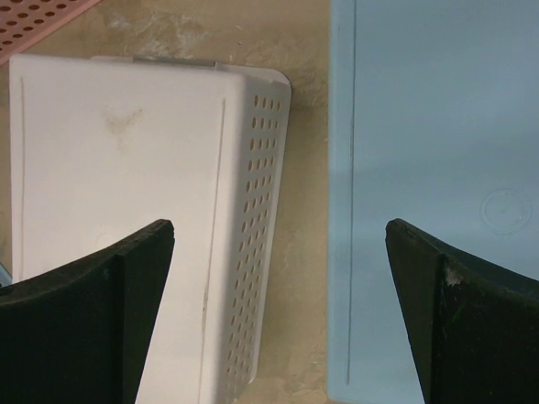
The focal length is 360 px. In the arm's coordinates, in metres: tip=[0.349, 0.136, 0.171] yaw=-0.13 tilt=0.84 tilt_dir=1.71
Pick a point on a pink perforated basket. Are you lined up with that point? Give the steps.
Pink perforated basket: pixel (30, 0)
Spot straight below the gripper: (314, 204)
Error right in the image ≈ -0.253 m
Error up in the image ≈ 0.165 m
Image right, in the arm's axes = (cos(yaw), sin(yaw)) = (cos(-0.13), sin(-0.13)) = (0.992, -0.130)
Image up, in the arm's axes = (-sin(yaw), cos(yaw)) = (0.130, 0.992)
Move = error right × image right + error up × image up = -0.253 × (0.992, -0.130) + 0.165 × (0.130, 0.992) = (-0.230, 0.197) m
New position = tip + move = (0.349, 0.136) + (-0.230, 0.197) = (0.119, 0.333) m
Length of the move = √((-0.230)² + 0.197²) = 0.303 m
Lined up (within 0.02 m)? 0.303 ≥ 0.02, so no
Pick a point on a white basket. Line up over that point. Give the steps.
White basket: pixel (122, 145)
Spot straight below the gripper: (314, 204)
Error right in the image ≈ -0.133 m
Error up in the image ≈ 0.038 m
Image right, in the arm's axes = (cos(yaw), sin(yaw)) = (cos(-0.13), sin(-0.13)) = (0.992, -0.130)
Image up, in the arm's axes = (-sin(yaw), cos(yaw)) = (0.130, 0.992)
Move = error right × image right + error up × image up = -0.133 × (0.992, -0.130) + 0.038 × (0.130, 0.992) = (-0.127, 0.055) m
New position = tip + move = (0.349, 0.136) + (-0.127, 0.055) = (0.222, 0.191) m
Length of the move = √((-0.127)² + 0.055²) = 0.138 m
Lined up before moving (within 0.02 m)? 0.138 ≥ 0.02, so no
